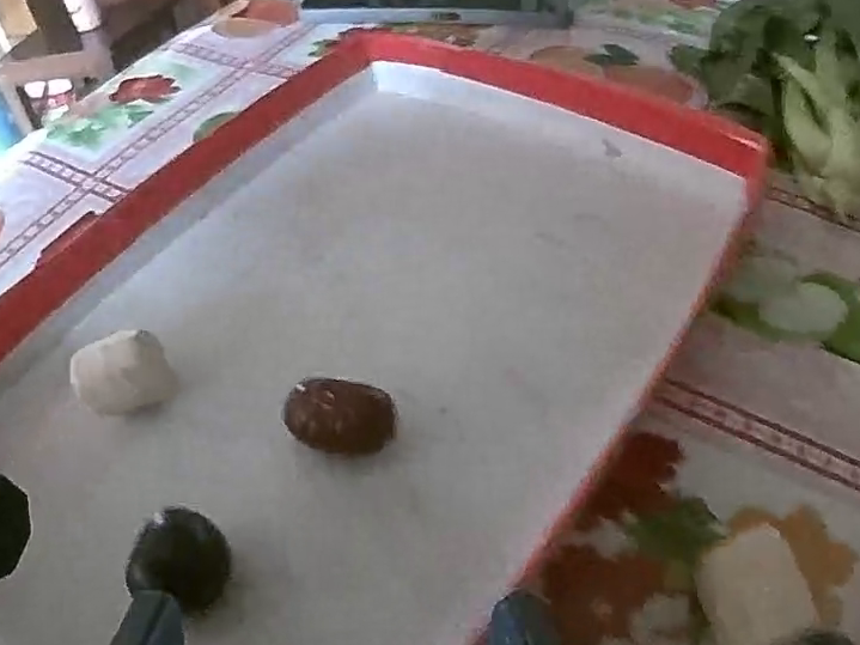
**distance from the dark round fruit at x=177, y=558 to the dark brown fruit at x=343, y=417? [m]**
0.059

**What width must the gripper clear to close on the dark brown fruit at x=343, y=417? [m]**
0.020

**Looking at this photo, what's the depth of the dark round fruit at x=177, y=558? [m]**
0.178

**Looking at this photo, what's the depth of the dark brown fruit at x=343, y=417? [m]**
0.202

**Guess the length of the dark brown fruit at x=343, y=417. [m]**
0.031

